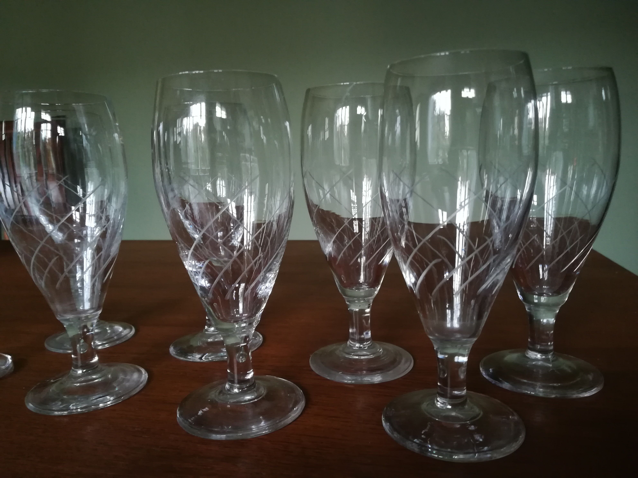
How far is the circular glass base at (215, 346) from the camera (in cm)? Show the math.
Opposite edges: (170, 345), (260, 345)
Real size ≈ 6.6 cm
Size in the image = 260 - 170 = 90 px
Focal length ≈ 480 px
Depth = focal length × real size / size in the image = 480 × 6.6 / 90 = 35.2 cm
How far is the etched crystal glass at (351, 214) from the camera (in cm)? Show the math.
Opposite edges: (332, 85), (364, 384)
Real size ≈ 18.7 cm
Size in the image = √((364 - 332)² + (384 - 85)²) = 301 px
Depth = focal length × real size / size in the image = 480 × 18.7 / 301 = 29.8 cm
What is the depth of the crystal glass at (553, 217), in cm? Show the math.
Opposite edges: (567, 67), (543, 396)
Real size ≈ 18.8 cm
Size in the image = √((567 - 543)² + (396 - 67)²) = 330 px
Depth = focal length × real size / size in the image = 480 × 18.8 / 330 = 27.3 cm
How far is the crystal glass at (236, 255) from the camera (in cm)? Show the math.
Opposite edges: (217, 69), (238, 438)
Real size ≈ 19.0 cm
Size in the image = √((238 - 217)² + (438 - 69)²) = 370 px
Depth = focal length × real size / size in the image = 480 × 19.0 / 370 = 24.6 cm
